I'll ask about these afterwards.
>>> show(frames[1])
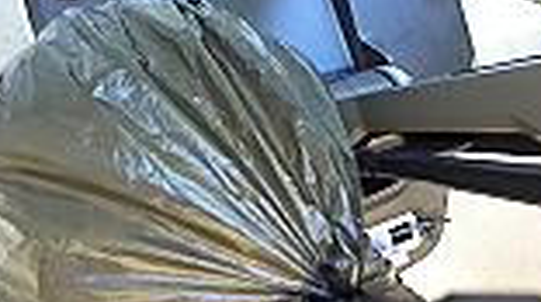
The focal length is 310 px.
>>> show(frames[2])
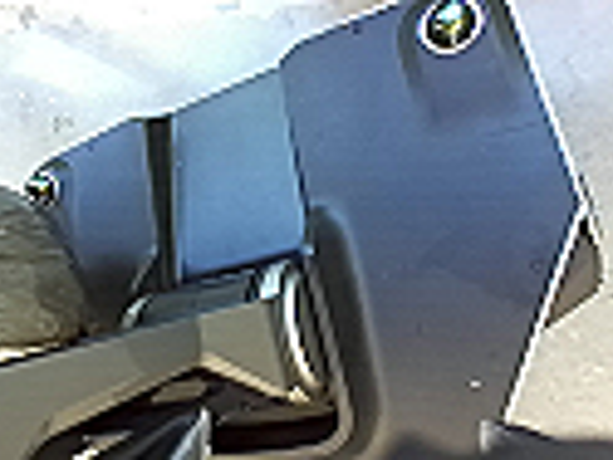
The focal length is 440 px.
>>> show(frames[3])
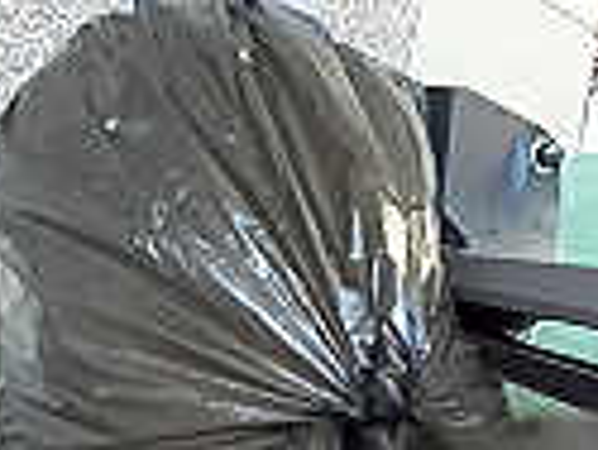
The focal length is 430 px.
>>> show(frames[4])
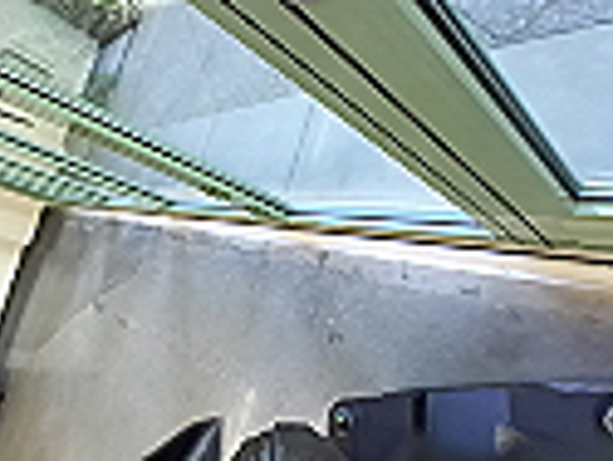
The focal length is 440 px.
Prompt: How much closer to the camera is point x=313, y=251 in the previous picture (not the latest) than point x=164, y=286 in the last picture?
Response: 2.139 meters.

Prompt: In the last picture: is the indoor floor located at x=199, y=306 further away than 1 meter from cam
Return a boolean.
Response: True

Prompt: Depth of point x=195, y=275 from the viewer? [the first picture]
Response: 0.120 meters.

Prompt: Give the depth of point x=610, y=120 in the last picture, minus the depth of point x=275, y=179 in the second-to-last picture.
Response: 0.891 meters.

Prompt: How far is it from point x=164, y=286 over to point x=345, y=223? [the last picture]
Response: 1.230 meters.

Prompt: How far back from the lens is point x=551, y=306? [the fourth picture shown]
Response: 1.021 meters.

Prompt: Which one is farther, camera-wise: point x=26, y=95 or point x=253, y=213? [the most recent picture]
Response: Point x=253, y=213.

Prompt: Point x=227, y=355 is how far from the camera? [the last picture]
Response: 1.761 meters.

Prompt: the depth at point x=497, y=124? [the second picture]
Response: 0.388 meters.

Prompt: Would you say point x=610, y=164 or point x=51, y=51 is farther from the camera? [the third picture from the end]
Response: Point x=51, y=51.

